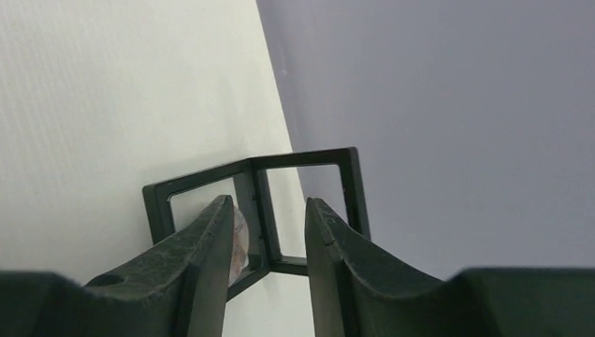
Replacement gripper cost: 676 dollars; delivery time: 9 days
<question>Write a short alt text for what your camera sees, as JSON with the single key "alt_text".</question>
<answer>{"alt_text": "A black open-framed object on a pale surface, with a pinkish item partly visible and dark gripper fingers in the foreground."}</answer>
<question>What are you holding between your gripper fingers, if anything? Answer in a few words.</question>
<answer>Nothing; the fingers are apart.</answer>
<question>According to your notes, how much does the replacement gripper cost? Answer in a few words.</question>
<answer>676 dollars</answer>
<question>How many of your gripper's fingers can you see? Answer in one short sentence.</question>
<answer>I can see two gripper fingers.</answer>
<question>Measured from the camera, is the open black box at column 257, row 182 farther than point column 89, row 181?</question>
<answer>yes</answer>
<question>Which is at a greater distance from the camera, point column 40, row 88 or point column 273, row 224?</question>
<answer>Farther: point column 273, row 224</answer>
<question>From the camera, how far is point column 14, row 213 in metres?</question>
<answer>Close to 0.13 metres.</answer>
